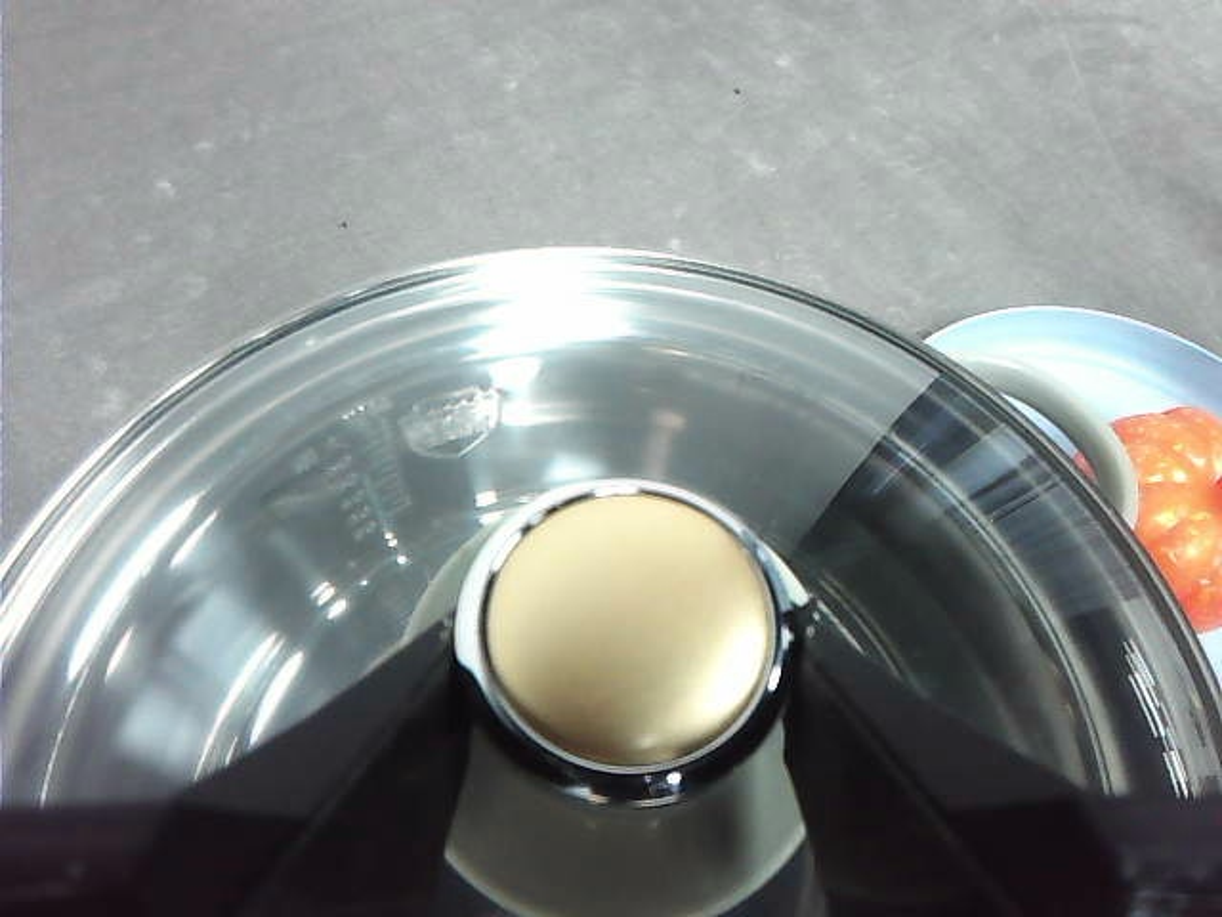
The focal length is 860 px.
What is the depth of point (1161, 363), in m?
0.400
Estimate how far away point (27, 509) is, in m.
0.328
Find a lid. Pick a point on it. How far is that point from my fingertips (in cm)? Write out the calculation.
Where the fingertips would meet: at (624, 635), depth ≈ 13.3 cm
Lid: at (260, 539), depth ≈ 20.5 cm
Forward = object depth − fingertip depth = 20.5 − 13.3 = 7.2 cm
Right of the fingertips ≈ -8.6 cm
Down from the fingertips ≈ -0.8 cm
Distance = √(forward² + right² + down²) = √(7.2² + (-8.6)² + (-0.8)²) = 11.2 cm
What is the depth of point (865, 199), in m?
0.451
